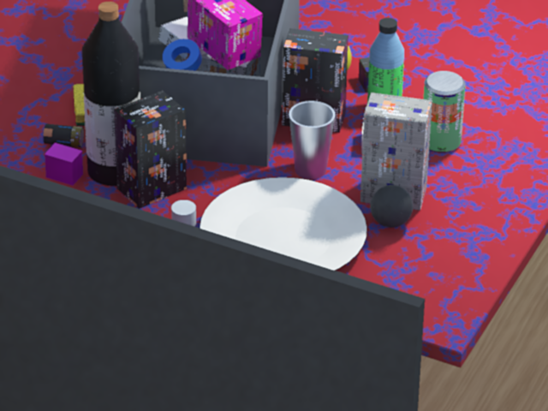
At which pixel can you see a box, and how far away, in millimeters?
[396, 145], 3614 millimeters

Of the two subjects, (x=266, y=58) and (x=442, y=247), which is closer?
(x=442, y=247)

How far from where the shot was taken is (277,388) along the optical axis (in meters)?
3.31

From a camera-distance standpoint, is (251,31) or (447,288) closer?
(447,288)

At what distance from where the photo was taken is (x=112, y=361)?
343.8 cm

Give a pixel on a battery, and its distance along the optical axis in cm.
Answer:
[63,135], 378.6 cm

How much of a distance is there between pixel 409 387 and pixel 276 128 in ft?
2.57

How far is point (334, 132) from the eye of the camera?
384.5 centimetres

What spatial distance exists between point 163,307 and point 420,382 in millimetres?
1463

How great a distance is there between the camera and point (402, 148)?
3.61 m

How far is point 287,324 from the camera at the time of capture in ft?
10.60

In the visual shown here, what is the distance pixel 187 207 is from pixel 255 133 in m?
0.19

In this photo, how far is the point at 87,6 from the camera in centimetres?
414.2

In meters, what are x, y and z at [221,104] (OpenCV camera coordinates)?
(-0.084, -0.161, 3.705)

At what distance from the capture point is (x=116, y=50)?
11.743ft

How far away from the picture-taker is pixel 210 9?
147.83 inches

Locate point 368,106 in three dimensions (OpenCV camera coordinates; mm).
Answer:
(147, -153, 3608)

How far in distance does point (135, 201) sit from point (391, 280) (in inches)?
17.17

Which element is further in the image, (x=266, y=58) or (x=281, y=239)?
(x=266, y=58)
